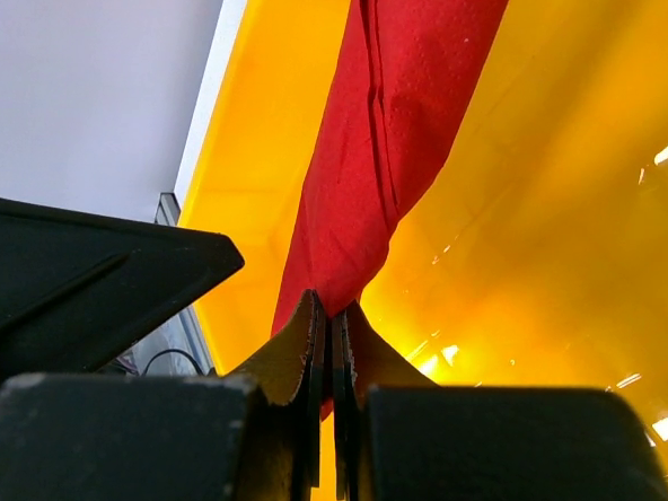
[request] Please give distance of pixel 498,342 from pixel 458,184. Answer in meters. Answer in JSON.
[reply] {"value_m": 0.065}
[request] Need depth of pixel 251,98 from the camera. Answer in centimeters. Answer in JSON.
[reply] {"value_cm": 22.6}
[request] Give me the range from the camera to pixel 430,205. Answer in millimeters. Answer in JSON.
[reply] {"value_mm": 193}
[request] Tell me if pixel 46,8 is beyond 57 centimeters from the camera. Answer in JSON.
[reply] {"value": false}
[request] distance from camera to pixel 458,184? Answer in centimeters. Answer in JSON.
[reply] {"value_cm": 18.1}
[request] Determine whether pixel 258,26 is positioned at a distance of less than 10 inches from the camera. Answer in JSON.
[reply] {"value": true}
